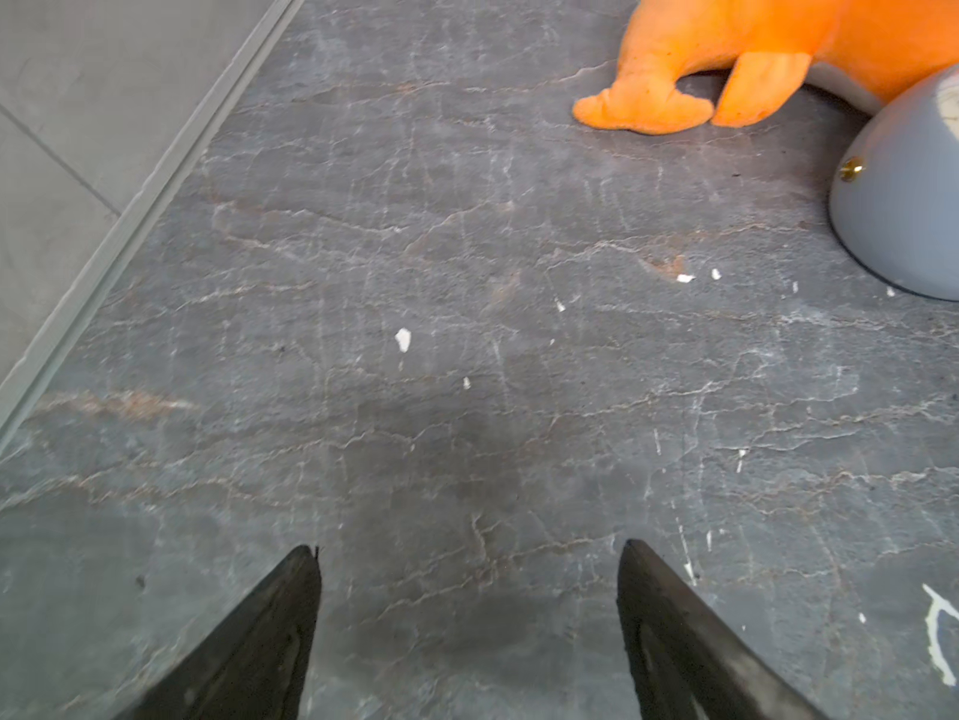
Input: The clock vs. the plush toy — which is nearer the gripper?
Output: The clock
